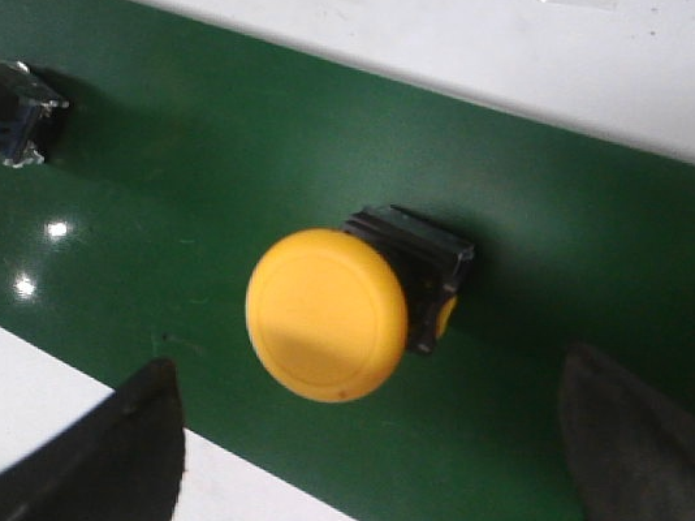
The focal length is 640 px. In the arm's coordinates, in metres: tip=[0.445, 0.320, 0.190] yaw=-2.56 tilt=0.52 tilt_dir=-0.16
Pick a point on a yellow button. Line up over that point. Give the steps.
Yellow button: at (324, 301)
Spot straight below the gripper: (496, 319)
Error right in the image ≈ -0.023 m
Error up in the image ≈ 0.014 m
Image right, in the arm's axes = (cos(yaw), sin(yaw)) = (cos(-2.56), sin(-2.56)) = (-0.836, -0.549)
Image up, in the arm's axes = (-sin(yaw), cos(yaw)) = (0.549, -0.836)
Move = error right × image right + error up × image up = -0.023 × (-0.836, -0.549) + 0.014 × (0.549, -0.836) = (0.027, 0.001) m
Target = tip + move = (0.445, 0.320) + (0.027, 0.001) = (0.472, 0.321) m
Distance to move = √(0.027² + 0.001²) = 0.027 m
Lined up before moving (within 0.02 m)? 0.027 ≥ 0.02, so no
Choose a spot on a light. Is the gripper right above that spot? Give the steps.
Light: at (24, 287)
Spot straight below the gripper: (496, 319)
Error right in the image ≈ -0.208 m
Error up in the image ≈ 0.006 m
Image right, in the arm's axes = (cos(yaw), sin(yaw)) = (cos(-2.56), sin(-2.56)) = (-0.836, -0.549)
Image up, in the arm's axes = (-sin(yaw), cos(yaw)) = (0.549, -0.836)
Move = error right × image right + error up × image up = -0.208 × (-0.836, -0.549) + 0.006 × (0.549, -0.836) = (0.177, 0.109) m
Target = tip + move = (0.445, 0.320) + (0.177, 0.109) = (0.622, 0.429) m
Distance to move = √(0.177² + 0.109²) = 0.208 m
Lined up (within 0.02 m)? 0.208 ≥ 0.02, so no
